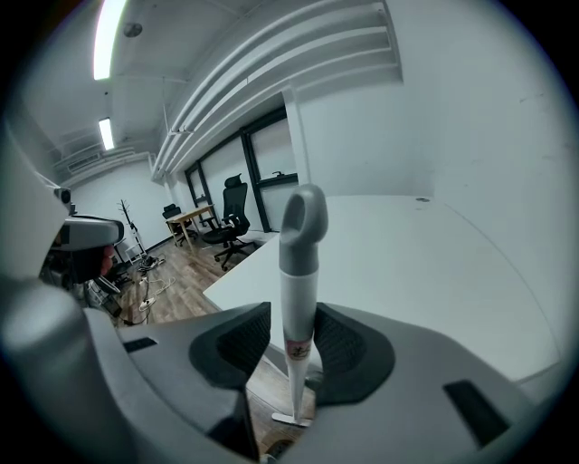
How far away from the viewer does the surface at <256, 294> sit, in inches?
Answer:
8.7
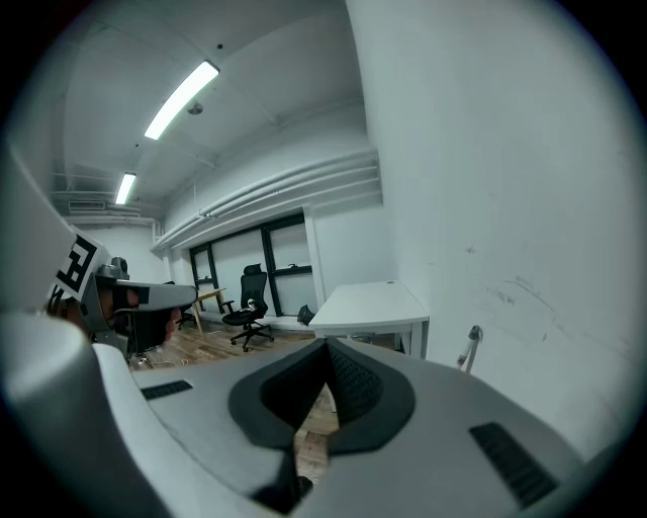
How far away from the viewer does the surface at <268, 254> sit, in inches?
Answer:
103.8
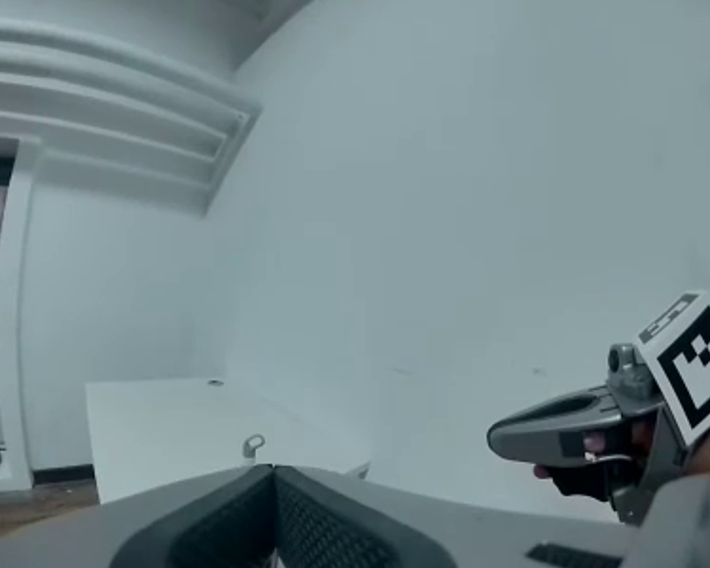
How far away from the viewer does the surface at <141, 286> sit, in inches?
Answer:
49.3
